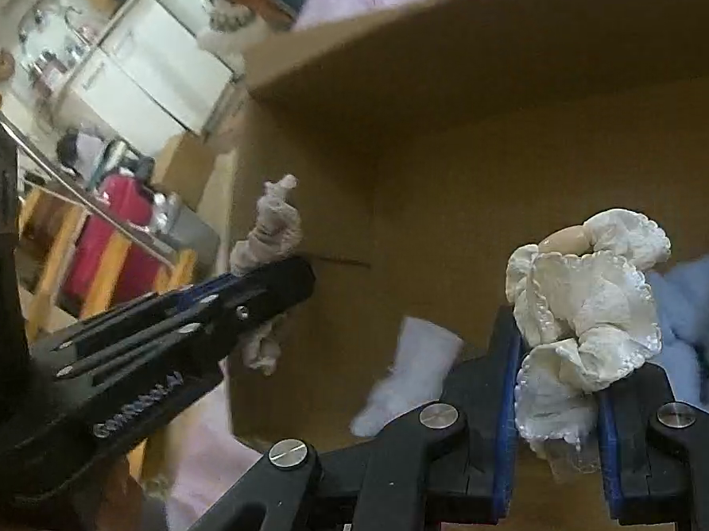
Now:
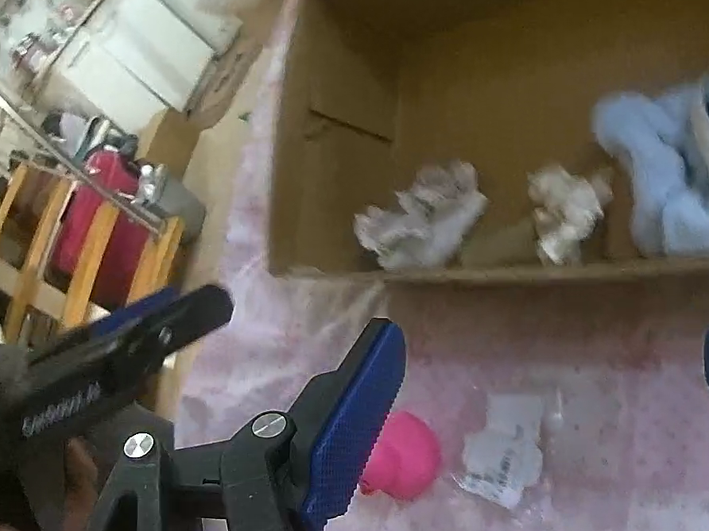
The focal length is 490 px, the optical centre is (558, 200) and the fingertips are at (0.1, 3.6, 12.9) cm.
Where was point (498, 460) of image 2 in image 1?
out of view
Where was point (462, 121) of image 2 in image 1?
[449, 254]
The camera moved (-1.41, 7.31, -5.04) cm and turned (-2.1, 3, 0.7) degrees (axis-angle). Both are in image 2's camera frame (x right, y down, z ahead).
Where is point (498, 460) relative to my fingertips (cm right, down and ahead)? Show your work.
Match in image 1: out of view, so can't triangulate
Depth by eye ≈ 21.2 cm
Right of the camera ≈ -2.9 cm
Down from the camera ≈ 12.6 cm
Offset = (right, down, depth) - fingertips = (-2.9, 12.6, 21.2) - (0.1, 3.6, 12.9) = (-3.0, 9.0, 8.3) cm
If I closed now, would that point be between the fingertips? no
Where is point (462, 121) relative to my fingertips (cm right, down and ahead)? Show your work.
Match in image 1: (449, 254)
Lens distortion: small
Corrected for the turn = (449, 254) rotated by (2.1, -3, -0.7) degrees = (423, 238)
Parallax in y = 238 - 121 = 117 px
Pixels from centre = 238 - 200 = 38 px
Depth = (focal length * move down - pixels from centre * move ahead) / parallax = (490 * 7.31 - 38 * (-5.04)) / 117 = (3581.9 - (-191.52)) / 117 = 3773.42 / 117 = 32.3 cm
Right of the camera ≈ -6.5 cm
Down from the camera ≈ -5.3 cm
Offset = (right, down, depth) - fingertips = (-6.5, -5.3, 32.3) - (0.1, 3.6, 12.9) = (-6.6, -8.9, 19.4) cm
If I closed now, would that point be between the fingertips? no
